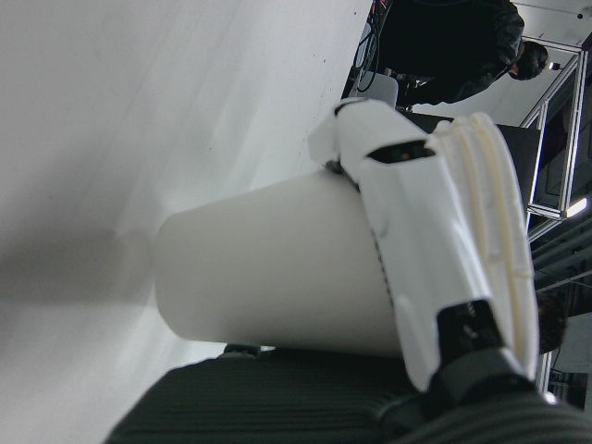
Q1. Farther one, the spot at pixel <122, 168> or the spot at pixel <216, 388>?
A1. spot at pixel <122, 168>

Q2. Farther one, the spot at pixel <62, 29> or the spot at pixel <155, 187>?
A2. spot at pixel <155, 187>

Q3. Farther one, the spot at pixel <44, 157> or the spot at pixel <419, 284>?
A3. spot at pixel <44, 157>

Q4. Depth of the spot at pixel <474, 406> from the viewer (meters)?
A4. 0.07

